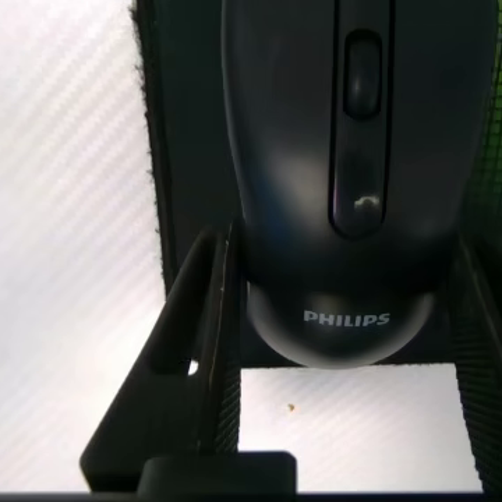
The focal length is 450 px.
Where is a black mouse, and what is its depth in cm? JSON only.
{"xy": [357, 75], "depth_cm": 8.6}
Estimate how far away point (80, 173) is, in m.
0.13
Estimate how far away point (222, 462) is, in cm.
6.2
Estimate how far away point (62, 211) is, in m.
0.14
